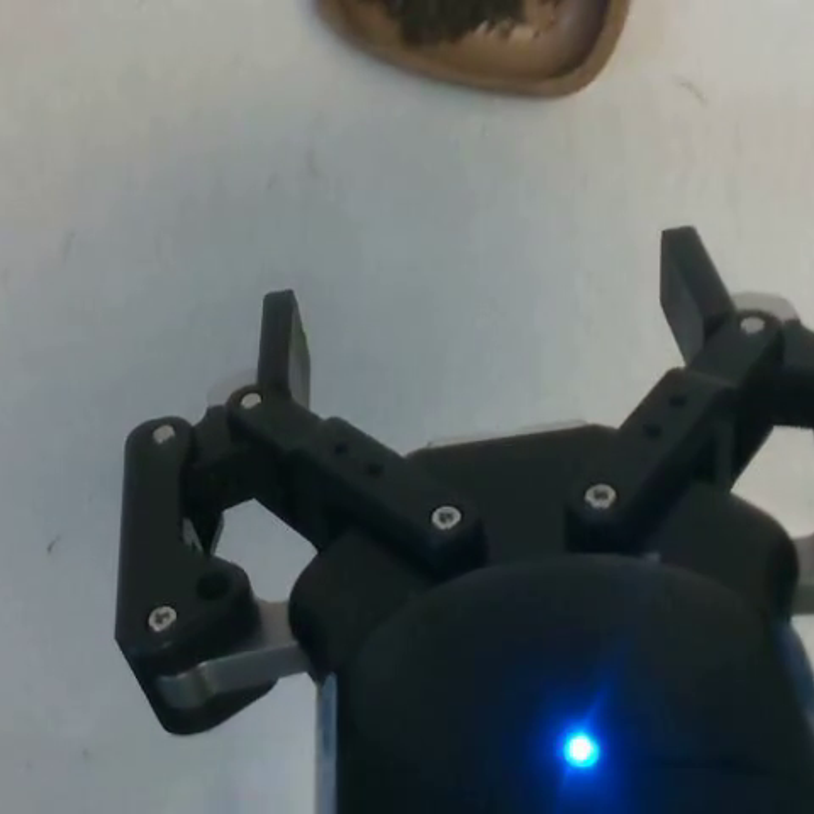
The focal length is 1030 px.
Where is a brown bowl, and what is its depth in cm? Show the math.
Location: (548, 51)
Edges: (363, 48), (613, 48)
Apparent size = 613 - 363 = 250 px
Actual size ~ 8.1 cm
Depth = focal length * actual size / apparent size = 1030 * 8.1 / 250 = 33.4 cm
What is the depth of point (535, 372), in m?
0.44
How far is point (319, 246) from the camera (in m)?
0.40
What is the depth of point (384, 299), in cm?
41.9
